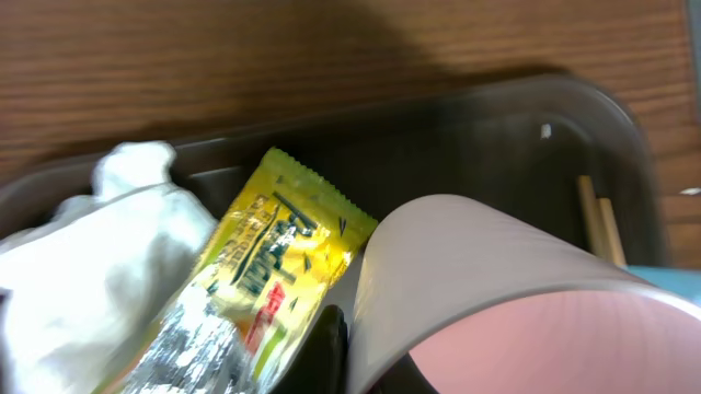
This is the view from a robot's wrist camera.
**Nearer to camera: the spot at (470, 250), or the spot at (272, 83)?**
spot at (470, 250)

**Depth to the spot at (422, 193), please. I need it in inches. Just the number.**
6.6

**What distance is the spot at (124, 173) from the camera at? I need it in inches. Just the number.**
5.2

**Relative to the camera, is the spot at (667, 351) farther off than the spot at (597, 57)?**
no

